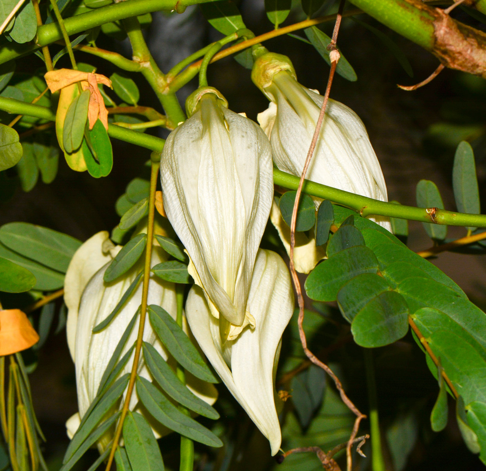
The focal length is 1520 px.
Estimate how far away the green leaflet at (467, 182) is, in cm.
49.8
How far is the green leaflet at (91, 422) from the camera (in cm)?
45.0
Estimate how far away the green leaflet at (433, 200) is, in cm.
49.8
